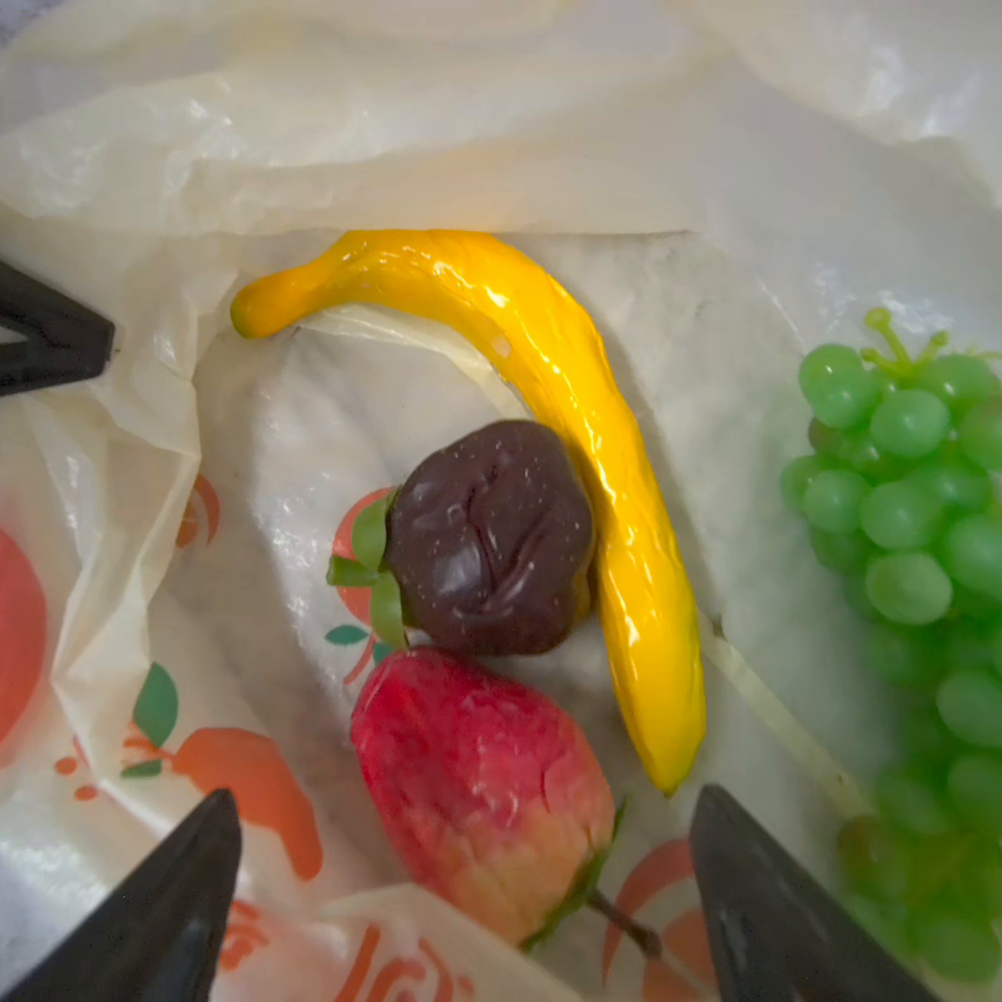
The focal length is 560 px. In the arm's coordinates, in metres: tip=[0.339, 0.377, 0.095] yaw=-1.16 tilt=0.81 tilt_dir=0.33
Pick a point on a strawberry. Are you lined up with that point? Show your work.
Strawberry: pixel (474, 780)
Where the gripper would land if lowered vertically: (460, 798)
Offset right in the image ≈ 0.003 m
Offset up in the image ≈ 0.004 m
Image right, in the arm's axes = (cos(yaw), sin(yaw)) = (cos(-1.16), sin(-1.16)) = (0.399, -0.917)
Image up, in the arm's axes = (-sin(yaw), cos(yaw)) = (0.917, 0.399)
Move = offset right × image right + offset up × image up = 0.003 × (0.399, -0.917) + 0.004 × (0.917, 0.399) = (0.005, -0.001) m
New position = tip + move = (0.339, 0.377) + (0.005, -0.001) = (0.344, 0.376) m
Distance to move = √(0.005² + (-0.001)²) = 0.005 m
Lined up (within 0.02 m)? 0.005 < 0.02, so yes
